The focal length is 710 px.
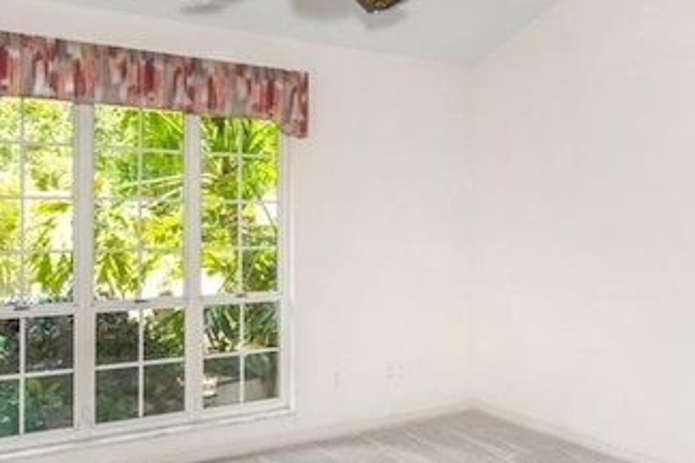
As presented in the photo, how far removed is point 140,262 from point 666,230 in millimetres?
3021

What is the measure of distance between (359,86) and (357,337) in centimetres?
173

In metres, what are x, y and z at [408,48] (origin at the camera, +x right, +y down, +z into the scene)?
(0.42, -1.28, 4.94)

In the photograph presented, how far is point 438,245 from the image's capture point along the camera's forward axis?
17.3ft

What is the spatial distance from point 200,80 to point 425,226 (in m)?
1.98

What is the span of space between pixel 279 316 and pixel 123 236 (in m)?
1.15

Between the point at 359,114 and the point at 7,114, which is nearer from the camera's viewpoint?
the point at 7,114

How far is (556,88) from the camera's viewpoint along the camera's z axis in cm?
471

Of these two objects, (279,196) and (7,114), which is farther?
(279,196)

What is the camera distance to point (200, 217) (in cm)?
432

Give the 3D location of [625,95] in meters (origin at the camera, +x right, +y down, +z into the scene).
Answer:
(1.65, -0.81, 4.25)

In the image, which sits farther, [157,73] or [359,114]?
[359,114]

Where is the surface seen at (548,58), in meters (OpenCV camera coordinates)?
(1.34, -1.15, 4.76)

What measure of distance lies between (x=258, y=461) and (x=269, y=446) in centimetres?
24

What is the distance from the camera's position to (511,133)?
5.08 meters

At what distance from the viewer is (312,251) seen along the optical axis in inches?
184

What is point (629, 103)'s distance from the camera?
4224 mm

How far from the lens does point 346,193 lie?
483cm

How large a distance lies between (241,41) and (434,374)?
2.72 meters

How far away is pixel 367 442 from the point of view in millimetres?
4578

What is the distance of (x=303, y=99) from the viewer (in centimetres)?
452
